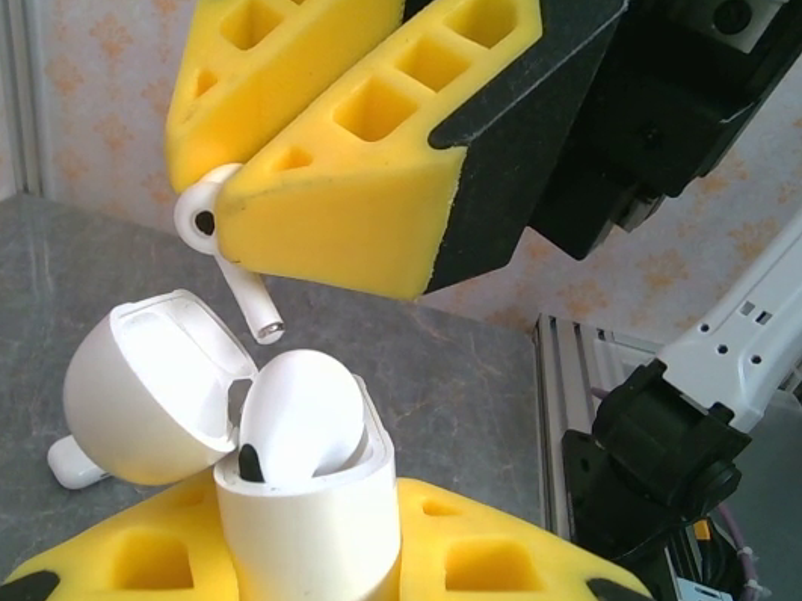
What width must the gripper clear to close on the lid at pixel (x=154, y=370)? 1.9 centimeters.
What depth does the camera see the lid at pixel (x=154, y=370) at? 6.3 centimeters.
